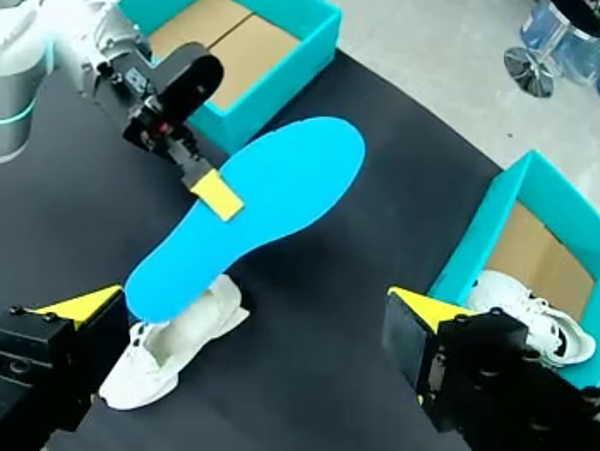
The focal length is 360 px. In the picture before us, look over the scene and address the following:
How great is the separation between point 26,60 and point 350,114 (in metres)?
0.545

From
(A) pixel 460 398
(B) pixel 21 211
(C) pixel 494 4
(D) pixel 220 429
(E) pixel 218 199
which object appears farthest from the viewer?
(C) pixel 494 4

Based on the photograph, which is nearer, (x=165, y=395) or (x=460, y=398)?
(x=460, y=398)

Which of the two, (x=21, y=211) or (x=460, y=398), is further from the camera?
(x=21, y=211)

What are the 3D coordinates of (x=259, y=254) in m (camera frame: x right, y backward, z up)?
(-0.064, -0.578, -0.047)

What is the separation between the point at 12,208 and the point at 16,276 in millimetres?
143

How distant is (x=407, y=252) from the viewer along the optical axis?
1.951 ft

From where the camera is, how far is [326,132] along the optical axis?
30.4cm

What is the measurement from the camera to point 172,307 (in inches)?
11.87

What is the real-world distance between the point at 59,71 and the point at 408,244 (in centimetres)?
83.0

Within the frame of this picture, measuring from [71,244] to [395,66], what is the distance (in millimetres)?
1642

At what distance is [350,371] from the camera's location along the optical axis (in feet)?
1.783

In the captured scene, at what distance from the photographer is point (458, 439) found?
1.711 feet

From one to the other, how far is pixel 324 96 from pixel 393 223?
27.1 cm

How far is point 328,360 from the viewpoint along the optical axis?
0.545 meters

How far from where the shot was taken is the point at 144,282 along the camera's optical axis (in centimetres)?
29.9

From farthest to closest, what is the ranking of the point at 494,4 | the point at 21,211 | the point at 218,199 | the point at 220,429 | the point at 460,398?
the point at 494,4 → the point at 21,211 → the point at 220,429 → the point at 218,199 → the point at 460,398

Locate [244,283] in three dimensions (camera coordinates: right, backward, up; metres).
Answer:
(-0.086, -0.565, -0.094)

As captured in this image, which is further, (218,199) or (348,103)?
(348,103)

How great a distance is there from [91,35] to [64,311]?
1.030 feet

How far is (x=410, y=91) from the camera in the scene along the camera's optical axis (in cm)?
161.4

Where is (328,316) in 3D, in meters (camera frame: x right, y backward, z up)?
(0.047, -0.562, -0.145)

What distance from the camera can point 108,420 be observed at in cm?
48.7
